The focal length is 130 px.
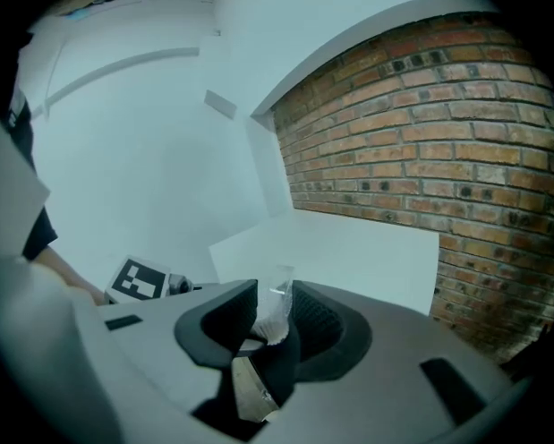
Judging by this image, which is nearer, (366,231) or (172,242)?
(366,231)

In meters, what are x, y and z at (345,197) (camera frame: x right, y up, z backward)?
(0.318, 0.112, -0.580)

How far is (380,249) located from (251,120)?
2.975ft

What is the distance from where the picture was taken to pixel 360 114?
1.214 ft

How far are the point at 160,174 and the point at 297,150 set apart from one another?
0.786m

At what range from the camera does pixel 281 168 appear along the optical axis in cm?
84.8

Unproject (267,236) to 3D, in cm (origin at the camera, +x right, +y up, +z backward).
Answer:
(-4.7, -7.0, -63.6)

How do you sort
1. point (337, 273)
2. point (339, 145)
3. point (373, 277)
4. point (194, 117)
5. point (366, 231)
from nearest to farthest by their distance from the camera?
point (373, 277), point (337, 273), point (366, 231), point (339, 145), point (194, 117)

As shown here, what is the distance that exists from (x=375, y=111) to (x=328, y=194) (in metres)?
0.420

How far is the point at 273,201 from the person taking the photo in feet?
2.835

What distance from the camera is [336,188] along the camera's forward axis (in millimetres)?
602

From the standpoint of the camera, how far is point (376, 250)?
353 millimetres

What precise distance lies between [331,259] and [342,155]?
0.431 metres

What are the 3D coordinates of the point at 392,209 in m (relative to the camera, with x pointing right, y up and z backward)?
(0.437, 0.046, -0.421)

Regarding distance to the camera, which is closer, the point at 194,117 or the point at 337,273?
the point at 337,273

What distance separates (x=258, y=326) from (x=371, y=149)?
60.0 cm

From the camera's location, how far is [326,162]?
58.9 cm

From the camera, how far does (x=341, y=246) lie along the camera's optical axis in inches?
16.61

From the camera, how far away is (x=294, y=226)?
2.204ft

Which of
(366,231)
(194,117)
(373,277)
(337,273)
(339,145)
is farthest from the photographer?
(194,117)

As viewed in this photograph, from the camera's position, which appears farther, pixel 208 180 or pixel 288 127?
pixel 208 180

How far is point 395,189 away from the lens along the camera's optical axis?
39.0 centimetres

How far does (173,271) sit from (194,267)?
141mm
